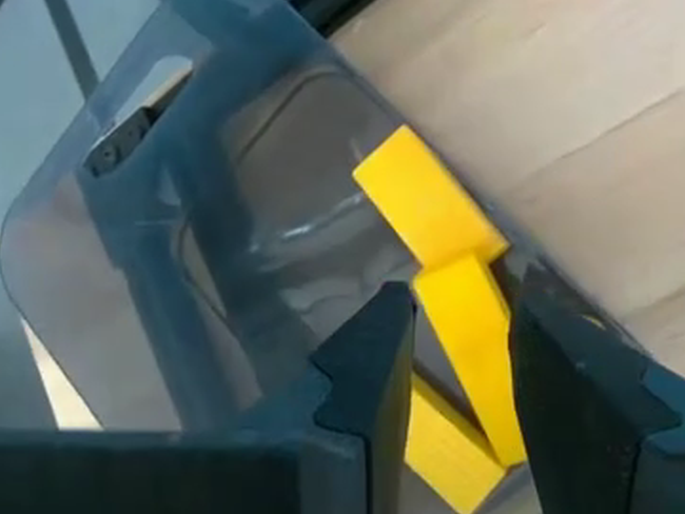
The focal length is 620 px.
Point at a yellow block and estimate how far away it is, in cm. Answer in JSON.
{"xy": [421, 198], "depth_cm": 23.1}
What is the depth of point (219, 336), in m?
0.29
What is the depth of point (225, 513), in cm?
3.6
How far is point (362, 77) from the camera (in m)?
0.27
